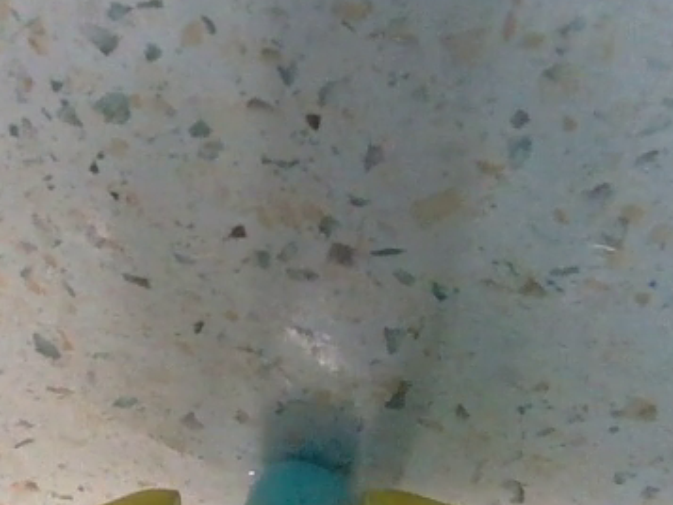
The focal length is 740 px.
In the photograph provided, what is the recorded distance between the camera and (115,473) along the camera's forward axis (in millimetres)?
103

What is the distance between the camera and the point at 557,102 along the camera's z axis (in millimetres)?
72

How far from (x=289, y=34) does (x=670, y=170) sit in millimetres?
39

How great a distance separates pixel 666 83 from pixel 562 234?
0.017 meters

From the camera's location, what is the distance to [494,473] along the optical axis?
98 millimetres

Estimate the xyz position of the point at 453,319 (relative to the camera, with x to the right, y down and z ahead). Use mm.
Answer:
(13, 8, 86)

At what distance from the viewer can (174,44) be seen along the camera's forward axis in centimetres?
7.1

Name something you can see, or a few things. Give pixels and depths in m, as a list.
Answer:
- speckled tan tabletop [221,74]: 0.072 m

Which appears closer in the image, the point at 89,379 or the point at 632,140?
the point at 632,140

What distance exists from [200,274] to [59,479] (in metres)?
0.044

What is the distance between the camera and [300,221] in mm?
80

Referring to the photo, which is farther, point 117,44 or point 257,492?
point 257,492

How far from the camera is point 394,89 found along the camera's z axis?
7.2 cm

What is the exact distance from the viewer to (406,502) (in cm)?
8.5

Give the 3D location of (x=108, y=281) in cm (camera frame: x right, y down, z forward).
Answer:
(-2.7, 0.3, 8.6)

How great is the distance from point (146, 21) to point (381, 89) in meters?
0.024

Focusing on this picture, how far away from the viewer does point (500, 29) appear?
6.9 cm
